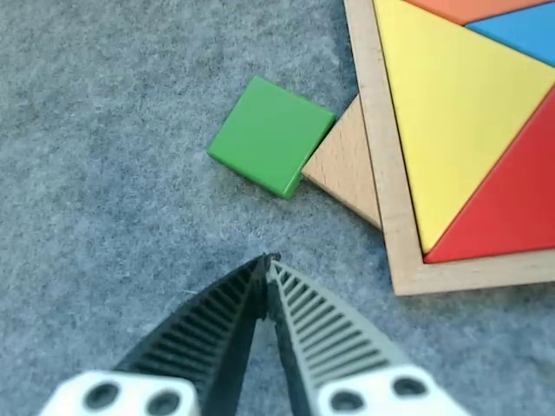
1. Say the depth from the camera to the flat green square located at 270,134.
0.14 m
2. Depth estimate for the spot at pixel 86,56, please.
0.19 m
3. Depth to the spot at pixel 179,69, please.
0.17 m
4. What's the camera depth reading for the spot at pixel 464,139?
0.13 m
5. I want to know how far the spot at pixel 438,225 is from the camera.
0.12 m
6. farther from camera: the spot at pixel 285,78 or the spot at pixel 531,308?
The spot at pixel 285,78
